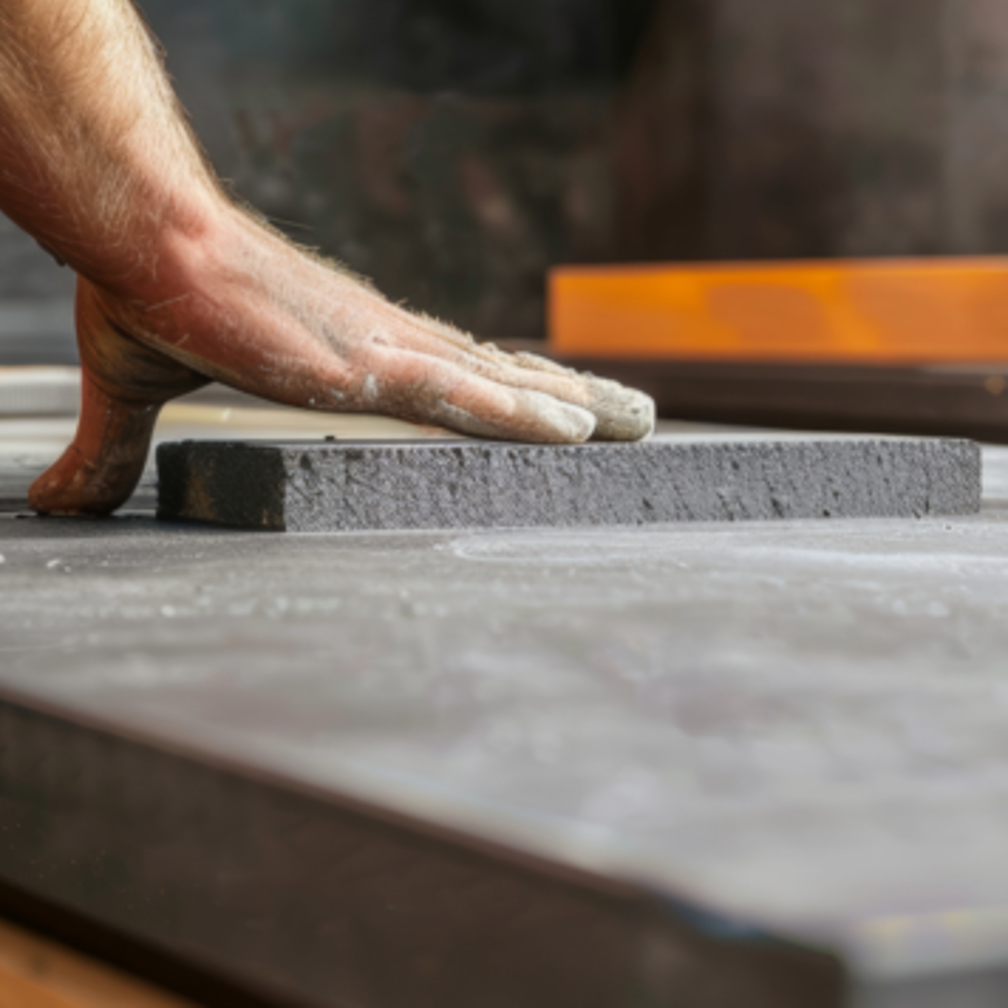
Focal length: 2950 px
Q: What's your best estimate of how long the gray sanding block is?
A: Probably 260 mm.
